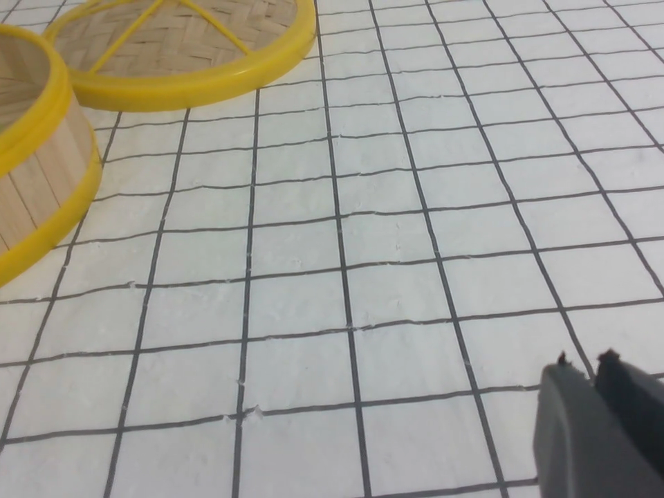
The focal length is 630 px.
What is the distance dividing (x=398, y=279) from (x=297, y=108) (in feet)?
0.58

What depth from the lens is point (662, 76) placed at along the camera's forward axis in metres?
0.41

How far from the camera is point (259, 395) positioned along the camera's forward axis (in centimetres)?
25.9

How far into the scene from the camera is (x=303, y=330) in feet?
0.93

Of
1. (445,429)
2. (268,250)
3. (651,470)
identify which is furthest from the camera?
(268,250)

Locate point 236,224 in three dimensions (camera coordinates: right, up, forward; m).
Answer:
(-0.052, 0.013, 0.343)

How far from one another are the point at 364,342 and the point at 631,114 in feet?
0.78

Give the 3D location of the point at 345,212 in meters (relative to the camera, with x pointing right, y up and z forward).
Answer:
(0.007, 0.020, 0.342)

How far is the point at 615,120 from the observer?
38.1 cm

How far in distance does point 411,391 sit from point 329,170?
0.532 ft

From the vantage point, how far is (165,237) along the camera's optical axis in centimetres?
34.1

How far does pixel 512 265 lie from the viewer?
301 mm

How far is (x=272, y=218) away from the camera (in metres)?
0.34

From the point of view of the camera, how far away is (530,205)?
1.086 ft

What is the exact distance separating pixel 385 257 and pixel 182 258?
10.5 cm

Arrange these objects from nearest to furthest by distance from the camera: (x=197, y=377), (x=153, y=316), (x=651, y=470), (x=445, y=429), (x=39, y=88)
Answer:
(x=651, y=470), (x=445, y=429), (x=197, y=377), (x=153, y=316), (x=39, y=88)

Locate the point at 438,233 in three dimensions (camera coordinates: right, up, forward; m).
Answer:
(0.055, 0.008, 0.322)

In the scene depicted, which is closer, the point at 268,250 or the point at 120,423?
the point at 120,423

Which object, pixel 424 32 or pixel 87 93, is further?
pixel 424 32

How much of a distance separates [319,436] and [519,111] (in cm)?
25.6

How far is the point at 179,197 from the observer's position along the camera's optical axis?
36.7 cm

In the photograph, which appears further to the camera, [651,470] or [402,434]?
[402,434]

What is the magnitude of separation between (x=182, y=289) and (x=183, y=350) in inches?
1.55
